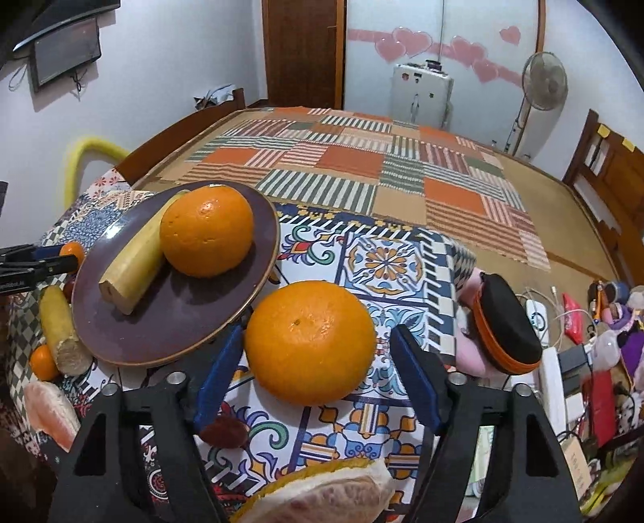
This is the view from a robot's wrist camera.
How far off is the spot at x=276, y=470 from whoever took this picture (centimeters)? 9.6 cm
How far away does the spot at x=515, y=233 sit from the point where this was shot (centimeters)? 48.9 cm
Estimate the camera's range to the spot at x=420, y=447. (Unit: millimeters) 100 mm
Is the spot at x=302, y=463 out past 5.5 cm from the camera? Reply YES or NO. YES
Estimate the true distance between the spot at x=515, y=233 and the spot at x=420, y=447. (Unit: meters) 0.634 m
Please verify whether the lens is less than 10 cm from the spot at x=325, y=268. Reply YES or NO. NO
